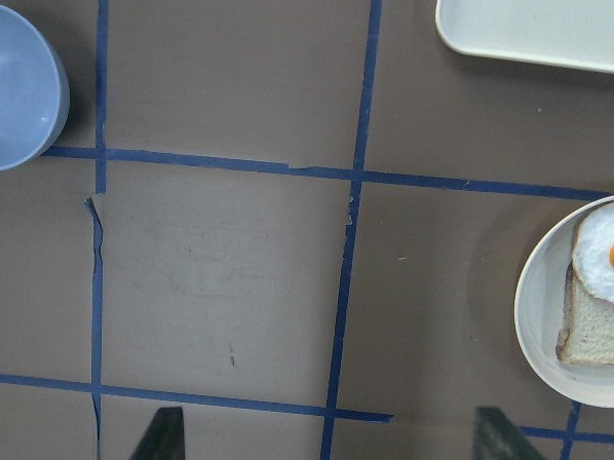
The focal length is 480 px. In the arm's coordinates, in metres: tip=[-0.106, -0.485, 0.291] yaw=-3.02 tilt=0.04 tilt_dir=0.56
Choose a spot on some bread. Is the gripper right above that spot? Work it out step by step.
Bread: pixel (585, 343)
Going straight down, the gripper lands at: (313, 268)
Gap right in the image ≈ 0.248 m
Gap up in the image ≈ -0.073 m
Image right, in the arm's axes = (cos(yaw), sin(yaw)) = (cos(-3.02), sin(-3.02)) = (-0.993, -0.121)
Image up, in the arm's axes = (-sin(yaw), cos(yaw)) = (0.121, -0.993)
Move = gap right * image right + gap up * image up = 0.248 * (-0.993, -0.121) + (-0.073) * (0.121, -0.993) = (-0.255, 0.042) m
Goal = tip + move = (-0.106, -0.485) + (-0.255, 0.042) = (-0.361, -0.443) m
Distance to move = sqrt((-0.255)^2 + 0.042^2) = 0.258 m
Lined up (within 0.02 m)? 0.258 >= 0.02, so no
